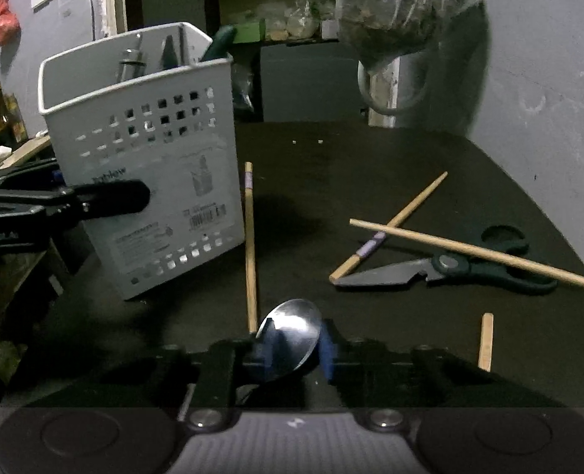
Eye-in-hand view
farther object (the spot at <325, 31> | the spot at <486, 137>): spot at <325, 31>
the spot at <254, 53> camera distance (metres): 1.642
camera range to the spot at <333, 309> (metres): 0.185
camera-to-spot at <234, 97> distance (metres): 1.577
